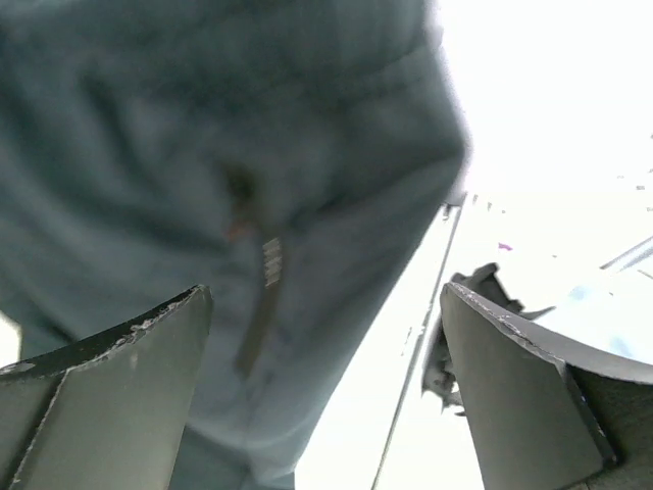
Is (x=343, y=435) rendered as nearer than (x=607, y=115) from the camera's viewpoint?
Yes

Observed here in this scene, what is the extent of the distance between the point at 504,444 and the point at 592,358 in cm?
3.3

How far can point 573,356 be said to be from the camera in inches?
3.18

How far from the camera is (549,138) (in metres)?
0.629

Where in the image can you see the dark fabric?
(255, 153)

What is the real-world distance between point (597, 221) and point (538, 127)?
8.15 inches

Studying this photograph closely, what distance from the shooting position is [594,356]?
3.21 inches

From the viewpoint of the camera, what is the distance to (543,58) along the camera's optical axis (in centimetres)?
56.3

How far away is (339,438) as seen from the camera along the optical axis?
43.2cm

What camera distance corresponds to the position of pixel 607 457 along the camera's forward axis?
0.064m

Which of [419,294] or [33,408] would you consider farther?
[419,294]

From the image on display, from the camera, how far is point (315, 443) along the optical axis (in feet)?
1.384

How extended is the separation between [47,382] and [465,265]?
0.632m

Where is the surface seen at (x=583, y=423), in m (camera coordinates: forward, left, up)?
(0.068, -0.043, -0.030)

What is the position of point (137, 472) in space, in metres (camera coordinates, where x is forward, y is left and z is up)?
(0.093, 0.045, -0.053)

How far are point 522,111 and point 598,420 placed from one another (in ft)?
2.163

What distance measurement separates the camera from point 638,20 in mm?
491

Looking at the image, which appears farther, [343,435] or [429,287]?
[429,287]
